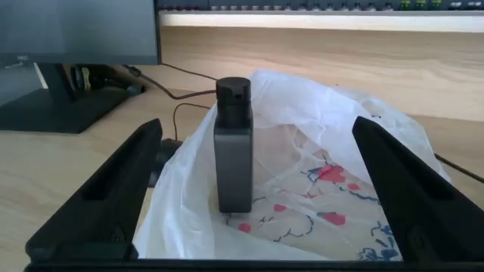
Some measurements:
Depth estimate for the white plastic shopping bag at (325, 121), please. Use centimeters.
35.9cm.
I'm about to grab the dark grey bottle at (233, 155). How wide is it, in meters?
0.035m.
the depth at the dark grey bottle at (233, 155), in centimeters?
23.3cm.
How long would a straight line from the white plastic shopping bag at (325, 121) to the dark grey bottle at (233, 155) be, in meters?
0.184m.
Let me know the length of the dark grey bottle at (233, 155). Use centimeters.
14.2cm.
